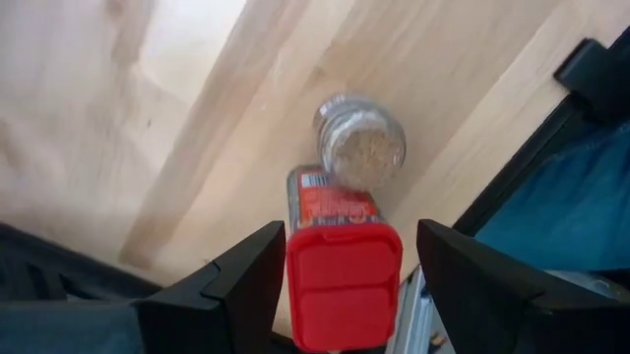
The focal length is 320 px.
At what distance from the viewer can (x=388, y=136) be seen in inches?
5.18

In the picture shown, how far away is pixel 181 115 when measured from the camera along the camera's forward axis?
17.9cm

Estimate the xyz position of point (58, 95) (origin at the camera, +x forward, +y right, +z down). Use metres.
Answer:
(0.170, -0.139, -0.045)

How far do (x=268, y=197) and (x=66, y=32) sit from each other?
0.135 metres

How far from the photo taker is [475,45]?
0.178m

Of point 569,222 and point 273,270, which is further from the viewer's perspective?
point 569,222

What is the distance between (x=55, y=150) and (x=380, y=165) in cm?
18.3

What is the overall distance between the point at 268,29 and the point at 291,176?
82mm

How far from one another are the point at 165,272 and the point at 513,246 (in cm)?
49.8

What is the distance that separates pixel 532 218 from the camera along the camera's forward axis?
476mm

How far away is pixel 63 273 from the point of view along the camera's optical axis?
191mm

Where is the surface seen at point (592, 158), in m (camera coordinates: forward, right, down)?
(0.455, 0.396, -0.031)

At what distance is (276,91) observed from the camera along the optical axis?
17.9cm

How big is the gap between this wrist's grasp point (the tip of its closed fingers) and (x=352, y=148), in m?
0.041

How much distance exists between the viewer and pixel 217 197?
0.658 feet

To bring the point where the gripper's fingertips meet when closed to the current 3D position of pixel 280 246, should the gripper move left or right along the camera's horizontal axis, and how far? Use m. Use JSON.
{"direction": "left", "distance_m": 0.022}

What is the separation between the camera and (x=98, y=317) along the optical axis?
3.5 centimetres

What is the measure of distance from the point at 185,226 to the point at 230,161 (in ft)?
0.181

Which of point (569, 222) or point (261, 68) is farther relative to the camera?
point (569, 222)

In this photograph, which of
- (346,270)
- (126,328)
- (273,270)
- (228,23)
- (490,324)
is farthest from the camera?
(228,23)

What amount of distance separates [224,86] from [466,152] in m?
0.153

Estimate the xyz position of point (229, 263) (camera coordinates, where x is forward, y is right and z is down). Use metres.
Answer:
(0.073, -0.020, 0.019)

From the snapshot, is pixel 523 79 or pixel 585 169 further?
pixel 585 169

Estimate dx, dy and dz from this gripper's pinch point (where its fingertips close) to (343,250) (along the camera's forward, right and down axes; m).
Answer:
(0.016, 0.000, 0.009)

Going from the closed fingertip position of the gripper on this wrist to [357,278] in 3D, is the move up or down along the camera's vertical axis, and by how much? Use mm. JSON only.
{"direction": "down", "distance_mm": 21}

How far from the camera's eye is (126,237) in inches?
8.13

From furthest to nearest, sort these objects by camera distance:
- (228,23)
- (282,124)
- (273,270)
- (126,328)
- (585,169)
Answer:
1. (585,169)
2. (282,124)
3. (228,23)
4. (273,270)
5. (126,328)
